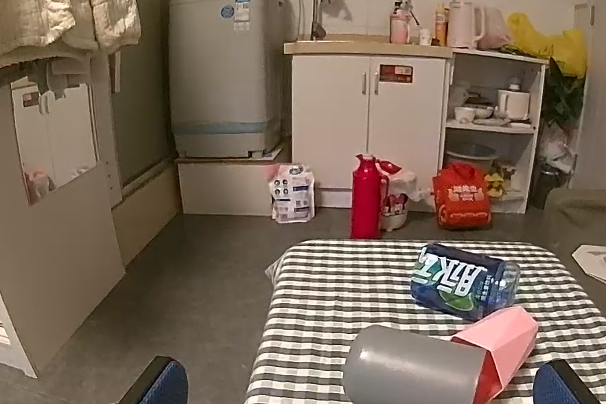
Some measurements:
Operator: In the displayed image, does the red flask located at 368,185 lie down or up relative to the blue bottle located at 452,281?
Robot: Up.
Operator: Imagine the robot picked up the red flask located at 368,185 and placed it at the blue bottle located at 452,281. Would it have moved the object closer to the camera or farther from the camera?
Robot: Closer.
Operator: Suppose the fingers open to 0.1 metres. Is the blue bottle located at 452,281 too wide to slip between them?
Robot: No.
